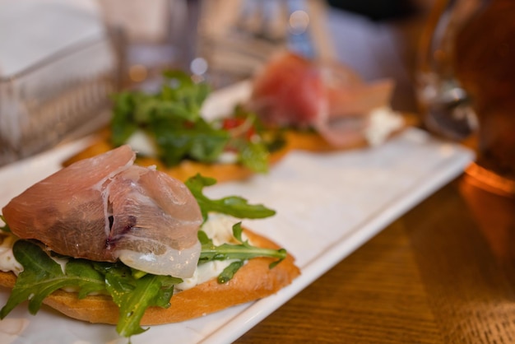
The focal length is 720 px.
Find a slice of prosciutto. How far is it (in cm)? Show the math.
Location: (316, 97)
Opposite edges: (253, 87), (387, 105)
Size in the image = √((387 - 253)² + (105 - 87)²) = 135 px
True size ≈ 7.5 cm
Depth = focal length × true size / size in the image = 720 × 7.5 / 135 = 40.0 cm
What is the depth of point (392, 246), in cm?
33.0
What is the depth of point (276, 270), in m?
0.283
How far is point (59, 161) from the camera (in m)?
0.343
